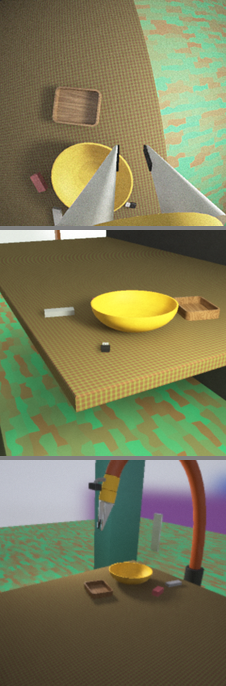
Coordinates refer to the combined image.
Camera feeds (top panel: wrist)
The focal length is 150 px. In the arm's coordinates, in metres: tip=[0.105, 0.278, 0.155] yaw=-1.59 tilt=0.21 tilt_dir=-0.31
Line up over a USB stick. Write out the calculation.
USB stick: pixel (130, 205)
Spot straight below the gripper: (120, 128)
Error right in the image ~ 0.030 m
Error up in the image ~ -0.213 m
Image right, in the arm's axes = (cos(yaw), sin(yaw)) = (cos(-1.59), sin(-1.59)) = (-0.019, -1.000)
Image up, in the arm's axes = (-sin(yaw), cos(yaw)) = (1.000, -0.019)
Move = error right * image right + error up * image up = 0.030 * (-0.019, -1.000) + (-0.213) * (1.000, -0.019) = (-0.214, -0.026) m
New position = tip + move = (0.105, 0.278) + (-0.214, -0.026) = (-0.109, 0.252) m
Length of the move = sqrt((-0.214)**2 + (-0.026)**2) = 0.216 m
Lined up already (within 0.02 m)? 0.216 >= 0.02, so no
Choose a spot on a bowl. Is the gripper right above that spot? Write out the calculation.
Bowl: pixel (83, 168)
Spot straight below the gripper: (120, 128)
Error right in the image ~ -0.095 m
Error up in the image ~ -0.105 m
Image right, in the arm's axes = (cos(yaw), sin(yaw)) = (cos(-1.59), sin(-1.59)) = (-0.019, -1.000)
Image up, in the arm's axes = (-sin(yaw), cos(yaw)) = (1.000, -0.019)
Move = error right * image right + error up * image up = -0.095 * (-0.019, -1.000) + (-0.105) * (1.000, -0.019) = (-0.103, 0.097) m
New position = tip + move = (0.105, 0.278) + (-0.103, 0.097) = (0.002, 0.375) m
Length of the move = sqrt((-0.103)**2 + 0.097**2) = 0.141 m
Lined up (within 0.02 m)? 0.141 >= 0.02, so no
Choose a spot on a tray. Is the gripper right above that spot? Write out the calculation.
Tray: pixel (77, 106)
Spot straight below the gripper: (120, 128)
Error right in the image ~ -0.109 m
Error up in the image ~ 0.054 m
Image right, in the arm's axes = (cos(yaw), sin(yaw)) = (cos(-1.59), sin(-1.59)) = (-0.019, -1.000)
Image up, in the arm's axes = (-sin(yaw), cos(yaw)) = (1.000, -0.019)
Move = error right * image right + error up * image up = -0.109 * (-0.019, -1.000) + 0.054 * (1.000, -0.019) = (0.056, 0.108) m
New position = tip + move = (0.105, 0.278) + (0.056, 0.108) = (0.161, 0.386) m
Length of the move = sqrt(0.056**2 + 0.108**2) = 0.122 m
Lined up (within 0.02 m)? 0.122 >= 0.02, so no
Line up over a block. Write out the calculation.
Block: pixel (39, 182)
Spot straight below the gripper: (120, 128)
Error right in the image ~ -0.218 m
Error up in the image ~ -0.150 m
Image right, in the arm's axes = (cos(yaw), sin(yaw)) = (cos(-1.59), sin(-1.59)) = (-0.019, -1.000)
Image up, in the arm's axes = (-sin(yaw), cos(yaw)) = (1.000, -0.019)
Move = error right * image right + error up * image up = -0.218 * (-0.019, -1.000) + (-0.150) * (1.000, -0.019) = (-0.146, 0.221) m
New position = tip + move = (0.105, 0.278) + (-0.146, 0.221) = (-0.041, 0.499) m
Length of the move = sqrt((-0.146)**2 + 0.221**2) = 0.265 m
Lined up already (within 0.02 m)? 0.265 >= 0.02, so no
